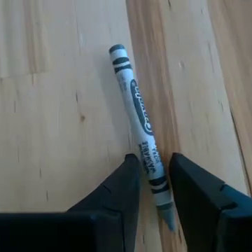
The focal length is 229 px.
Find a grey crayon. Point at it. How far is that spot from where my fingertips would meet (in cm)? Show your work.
Where the fingertips would meet: pixel (159, 164), depth ≈ 10.9 cm
Grey crayon: pixel (140, 126), depth ≈ 10.6 cm
Forward = object depth − fingertip depth = 10.6 − 10.9 = -0.3 cm
Right of the fingertips ≈ -0.9 cm
Down from the fingertips ≈ -1.8 cm
Total distance = √(forward² + right² + down²) = √((-0.3)² + (-0.9)² + (-1.8)²) = 2.0 cm
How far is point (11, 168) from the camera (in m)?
0.112
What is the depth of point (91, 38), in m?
0.120
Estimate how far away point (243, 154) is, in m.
0.108
